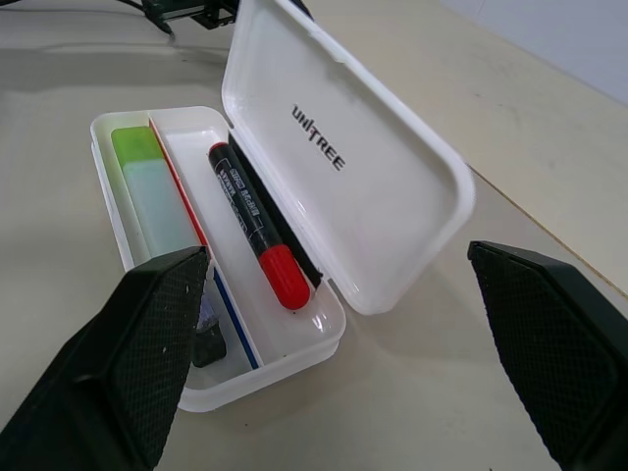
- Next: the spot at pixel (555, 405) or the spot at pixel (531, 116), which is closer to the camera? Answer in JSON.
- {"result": "spot at pixel (555, 405)"}
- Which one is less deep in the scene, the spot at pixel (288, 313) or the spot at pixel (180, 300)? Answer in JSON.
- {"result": "spot at pixel (180, 300)"}
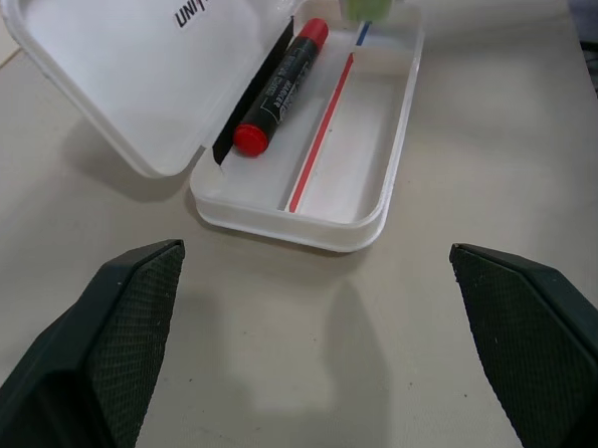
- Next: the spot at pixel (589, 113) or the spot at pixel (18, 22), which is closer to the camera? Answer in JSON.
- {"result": "spot at pixel (18, 22)"}
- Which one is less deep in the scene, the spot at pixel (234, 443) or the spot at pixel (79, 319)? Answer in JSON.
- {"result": "spot at pixel (79, 319)"}
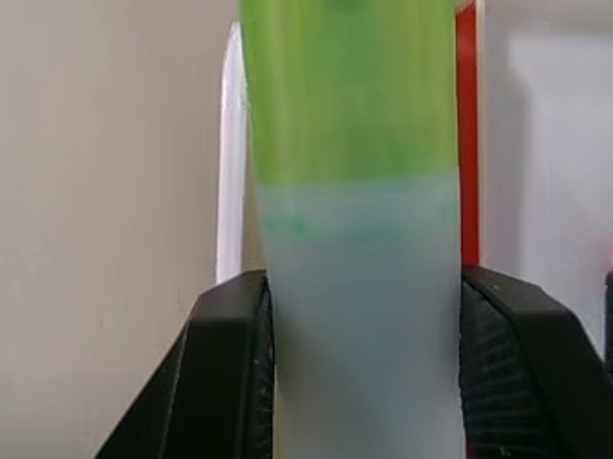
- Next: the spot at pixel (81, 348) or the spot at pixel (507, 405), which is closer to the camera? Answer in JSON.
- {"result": "spot at pixel (507, 405)"}
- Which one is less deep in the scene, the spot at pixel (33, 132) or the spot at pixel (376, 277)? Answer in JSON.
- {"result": "spot at pixel (376, 277)"}
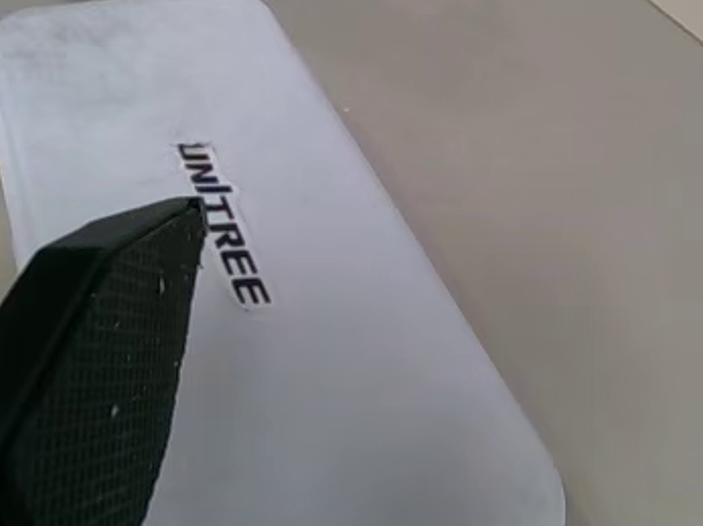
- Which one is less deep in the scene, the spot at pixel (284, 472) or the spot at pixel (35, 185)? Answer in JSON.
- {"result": "spot at pixel (284, 472)"}
